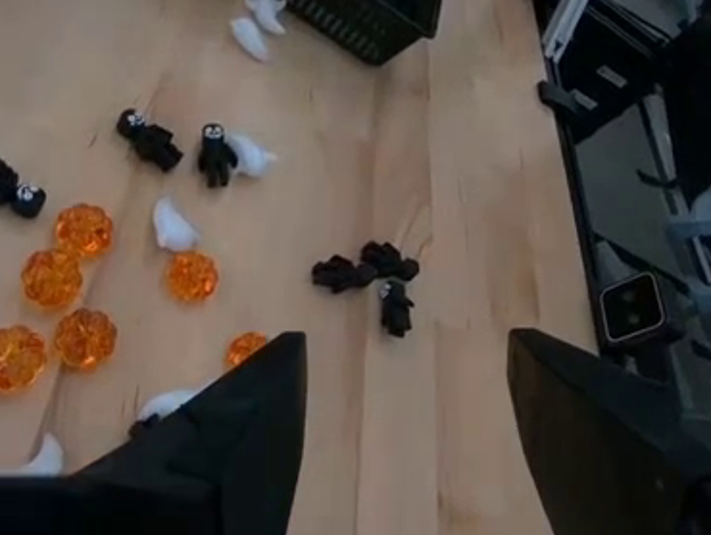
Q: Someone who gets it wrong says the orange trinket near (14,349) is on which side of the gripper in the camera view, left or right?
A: right
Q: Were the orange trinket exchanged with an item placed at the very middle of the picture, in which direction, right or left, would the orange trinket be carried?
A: right
